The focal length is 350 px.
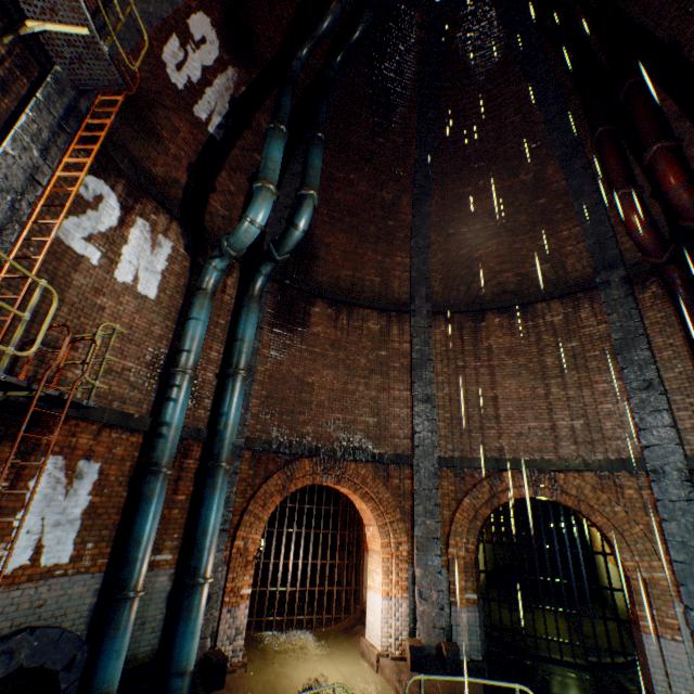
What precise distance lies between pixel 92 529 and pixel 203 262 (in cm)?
616

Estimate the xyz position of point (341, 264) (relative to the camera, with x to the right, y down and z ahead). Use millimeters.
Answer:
(-208, -2895, 12109)

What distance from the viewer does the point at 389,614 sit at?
8602mm

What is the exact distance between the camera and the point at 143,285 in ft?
24.6

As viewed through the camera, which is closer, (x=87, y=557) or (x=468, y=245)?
(x=87, y=557)

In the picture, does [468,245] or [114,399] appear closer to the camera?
[114,399]

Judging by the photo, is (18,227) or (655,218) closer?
(18,227)

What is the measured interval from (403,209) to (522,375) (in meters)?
7.06

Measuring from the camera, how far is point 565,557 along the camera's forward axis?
19719 mm

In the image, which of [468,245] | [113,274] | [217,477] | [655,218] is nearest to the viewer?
[113,274]

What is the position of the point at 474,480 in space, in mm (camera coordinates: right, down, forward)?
(3543, 3724, 9648)

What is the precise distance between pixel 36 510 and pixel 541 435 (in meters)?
11.0

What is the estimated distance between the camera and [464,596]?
8.55 m

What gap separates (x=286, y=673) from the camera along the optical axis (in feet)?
26.8

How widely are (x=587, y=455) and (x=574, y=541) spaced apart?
50.8 feet

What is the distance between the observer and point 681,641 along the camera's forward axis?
6.77 metres

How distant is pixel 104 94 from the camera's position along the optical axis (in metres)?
6.20

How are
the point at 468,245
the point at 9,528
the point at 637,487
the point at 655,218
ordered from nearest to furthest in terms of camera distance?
the point at 9,528 < the point at 637,487 < the point at 655,218 < the point at 468,245

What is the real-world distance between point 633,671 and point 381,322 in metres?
11.3

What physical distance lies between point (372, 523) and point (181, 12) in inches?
523

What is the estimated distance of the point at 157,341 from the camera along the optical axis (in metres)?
7.62

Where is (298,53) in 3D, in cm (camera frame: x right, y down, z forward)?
(-132, -800, 946)

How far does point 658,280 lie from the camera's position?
8.93 metres
